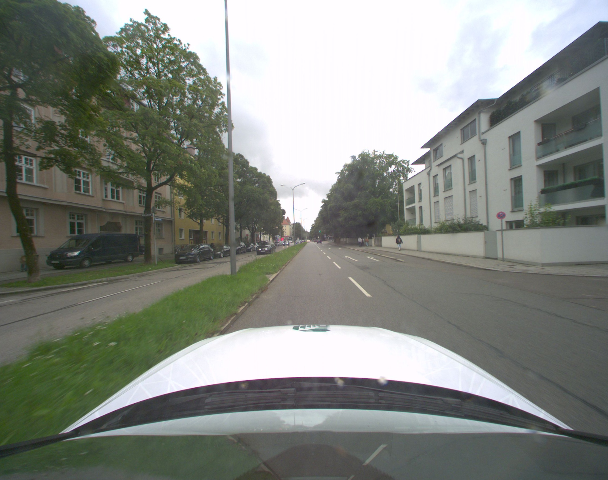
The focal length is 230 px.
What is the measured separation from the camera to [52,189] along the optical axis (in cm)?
1727

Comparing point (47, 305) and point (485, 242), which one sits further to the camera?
point (485, 242)

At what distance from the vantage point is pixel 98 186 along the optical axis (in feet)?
67.5

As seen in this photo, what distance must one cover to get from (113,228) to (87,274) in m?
11.9

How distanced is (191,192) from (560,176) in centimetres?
2600

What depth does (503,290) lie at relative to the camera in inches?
249

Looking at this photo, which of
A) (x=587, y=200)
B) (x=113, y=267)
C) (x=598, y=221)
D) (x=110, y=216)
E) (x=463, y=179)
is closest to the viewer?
(x=587, y=200)

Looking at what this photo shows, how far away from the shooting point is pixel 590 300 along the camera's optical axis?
5.16m

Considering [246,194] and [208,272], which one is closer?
[208,272]

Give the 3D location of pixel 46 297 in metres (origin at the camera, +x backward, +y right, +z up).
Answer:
(-7.77, -8.94, -1.97)

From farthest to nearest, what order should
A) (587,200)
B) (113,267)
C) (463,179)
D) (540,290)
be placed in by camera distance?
1. (463,179)
2. (113,267)
3. (587,200)
4. (540,290)

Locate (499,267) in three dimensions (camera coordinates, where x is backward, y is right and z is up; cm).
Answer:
(-1093, 916, -136)

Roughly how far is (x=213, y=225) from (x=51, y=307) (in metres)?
42.1

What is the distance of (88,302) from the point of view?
21.2ft

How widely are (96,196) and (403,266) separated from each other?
25.8 meters

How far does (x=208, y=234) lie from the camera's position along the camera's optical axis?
43395mm

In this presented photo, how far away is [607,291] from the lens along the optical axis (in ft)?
19.3

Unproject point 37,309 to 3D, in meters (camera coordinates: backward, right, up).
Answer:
(-5.92, -7.04, -1.83)

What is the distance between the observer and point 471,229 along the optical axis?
1557 centimetres

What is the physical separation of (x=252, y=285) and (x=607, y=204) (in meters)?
16.4

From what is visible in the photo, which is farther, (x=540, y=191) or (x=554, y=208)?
(x=540, y=191)

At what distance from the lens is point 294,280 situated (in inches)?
339

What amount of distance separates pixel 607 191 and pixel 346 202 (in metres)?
32.5
